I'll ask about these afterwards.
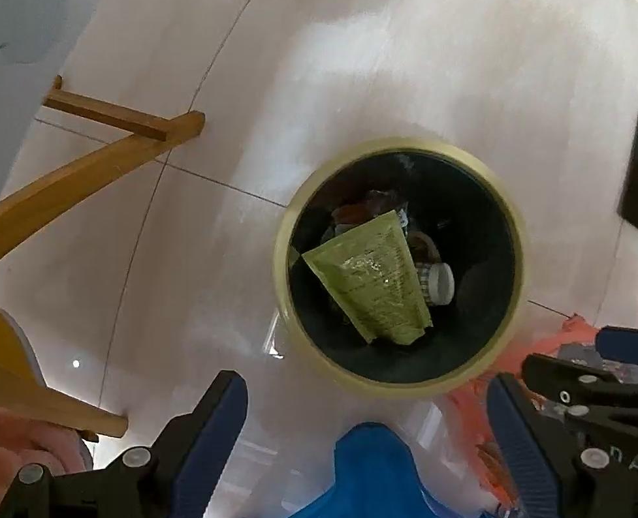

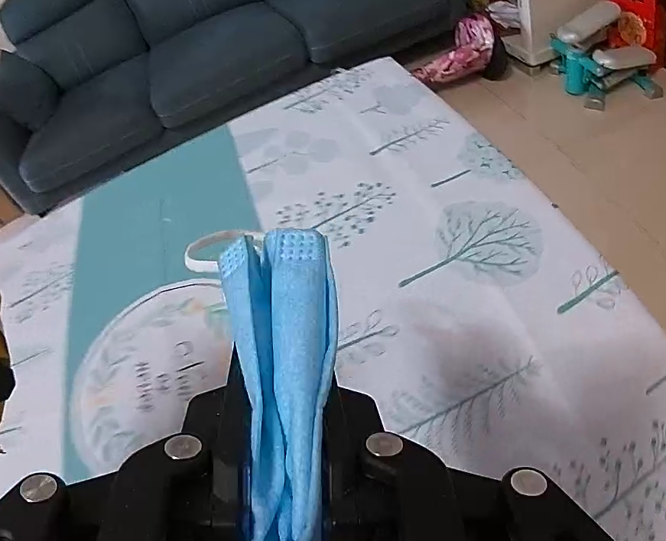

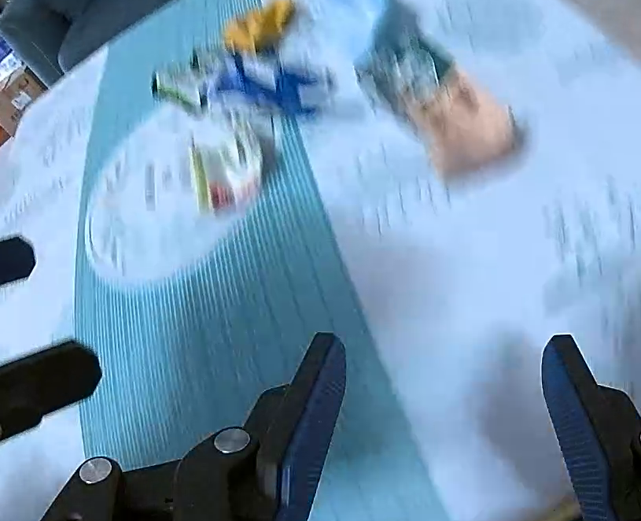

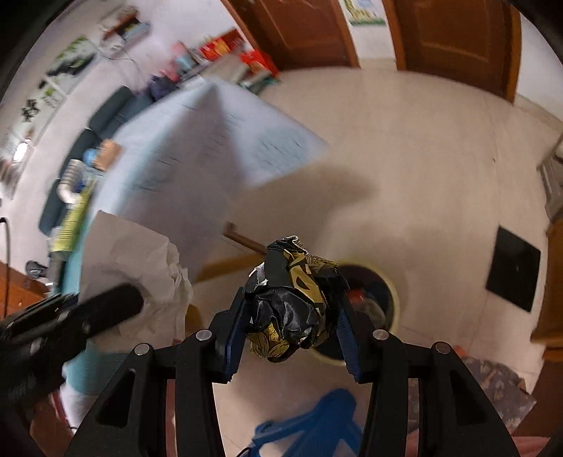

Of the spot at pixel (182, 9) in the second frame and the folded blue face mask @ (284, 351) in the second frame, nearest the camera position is the folded blue face mask @ (284, 351) in the second frame.
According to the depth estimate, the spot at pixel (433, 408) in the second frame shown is 30.6cm from the camera.
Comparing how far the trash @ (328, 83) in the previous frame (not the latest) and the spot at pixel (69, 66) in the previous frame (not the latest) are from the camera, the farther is the spot at pixel (69, 66) in the previous frame (not the latest).
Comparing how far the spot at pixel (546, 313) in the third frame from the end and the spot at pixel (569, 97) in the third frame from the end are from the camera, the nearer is the spot at pixel (546, 313) in the third frame from the end.
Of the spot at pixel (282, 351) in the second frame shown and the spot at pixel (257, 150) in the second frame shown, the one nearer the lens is the spot at pixel (282, 351) in the second frame shown.
